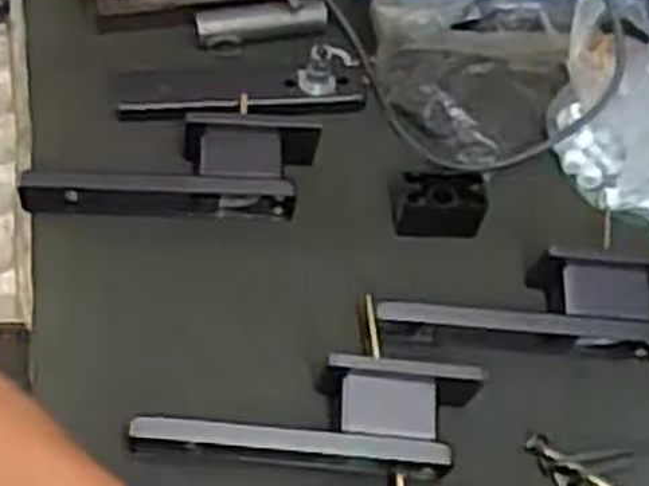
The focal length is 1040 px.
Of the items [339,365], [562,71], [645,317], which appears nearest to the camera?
[339,365]

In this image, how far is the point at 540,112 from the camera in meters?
0.73

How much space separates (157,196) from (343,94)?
0.16 metres

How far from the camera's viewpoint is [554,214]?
69.4 centimetres

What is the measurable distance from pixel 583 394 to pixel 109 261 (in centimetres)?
29.6

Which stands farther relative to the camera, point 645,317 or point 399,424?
point 645,317

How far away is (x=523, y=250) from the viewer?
67.1cm

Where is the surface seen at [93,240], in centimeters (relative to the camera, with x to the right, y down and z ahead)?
(-14.6, -0.1, 64.2)

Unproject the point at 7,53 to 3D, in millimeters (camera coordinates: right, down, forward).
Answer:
(-243, -146, 780)

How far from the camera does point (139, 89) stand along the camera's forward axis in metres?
0.70

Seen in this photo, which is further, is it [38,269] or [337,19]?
[337,19]

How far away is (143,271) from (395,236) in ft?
0.53

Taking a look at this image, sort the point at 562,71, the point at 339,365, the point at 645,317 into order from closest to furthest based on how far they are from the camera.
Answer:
the point at 339,365
the point at 645,317
the point at 562,71

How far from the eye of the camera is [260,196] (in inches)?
25.39

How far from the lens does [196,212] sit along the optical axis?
0.65 meters

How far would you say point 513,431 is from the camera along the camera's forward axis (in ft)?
1.94

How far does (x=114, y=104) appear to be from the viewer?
698 millimetres

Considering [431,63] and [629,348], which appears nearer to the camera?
[629,348]

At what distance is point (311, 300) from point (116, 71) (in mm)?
212

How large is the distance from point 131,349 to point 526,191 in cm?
27.8

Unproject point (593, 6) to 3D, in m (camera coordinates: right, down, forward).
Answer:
(0.170, -0.151, 0.688)

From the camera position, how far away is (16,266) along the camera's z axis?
25.94 inches

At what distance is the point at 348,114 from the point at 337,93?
17 millimetres
